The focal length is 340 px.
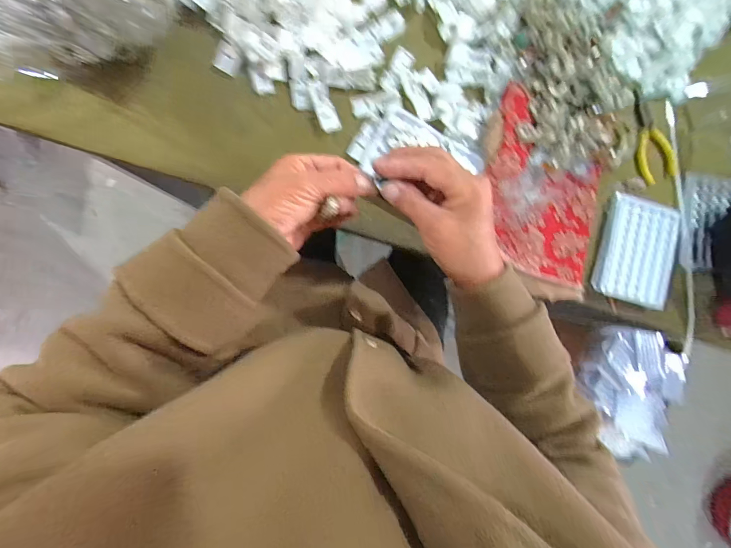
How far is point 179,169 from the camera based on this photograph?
0.37 meters

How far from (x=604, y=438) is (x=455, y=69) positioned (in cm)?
94.4

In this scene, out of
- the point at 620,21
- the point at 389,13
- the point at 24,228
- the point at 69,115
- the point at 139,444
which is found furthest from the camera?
the point at 24,228

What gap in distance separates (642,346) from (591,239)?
25.38 inches

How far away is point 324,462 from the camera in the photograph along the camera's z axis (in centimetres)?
18.6

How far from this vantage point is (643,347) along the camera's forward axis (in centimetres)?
86.9

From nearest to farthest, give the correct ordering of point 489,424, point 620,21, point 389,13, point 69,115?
point 489,424, point 69,115, point 389,13, point 620,21

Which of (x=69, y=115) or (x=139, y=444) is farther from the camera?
(x=69, y=115)

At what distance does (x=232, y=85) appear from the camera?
371mm

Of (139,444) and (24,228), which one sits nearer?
(139,444)

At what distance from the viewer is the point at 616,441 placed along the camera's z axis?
848 millimetres

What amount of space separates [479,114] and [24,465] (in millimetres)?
491

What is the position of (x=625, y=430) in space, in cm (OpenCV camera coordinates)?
(64.1, 38.6, 83.9)

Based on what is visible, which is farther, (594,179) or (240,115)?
(594,179)

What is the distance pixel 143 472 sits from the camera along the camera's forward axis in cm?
15.8

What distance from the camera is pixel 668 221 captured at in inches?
17.64

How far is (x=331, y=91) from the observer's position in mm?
382

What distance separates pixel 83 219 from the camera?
0.98 metres

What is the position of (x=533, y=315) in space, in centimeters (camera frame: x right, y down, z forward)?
(14.0, 3.5, 28.3)

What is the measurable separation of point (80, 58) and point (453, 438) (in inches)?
18.46

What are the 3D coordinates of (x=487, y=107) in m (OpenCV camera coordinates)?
(0.147, -0.200, 0.409)

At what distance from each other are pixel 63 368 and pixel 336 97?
348mm

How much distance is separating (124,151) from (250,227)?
226 mm
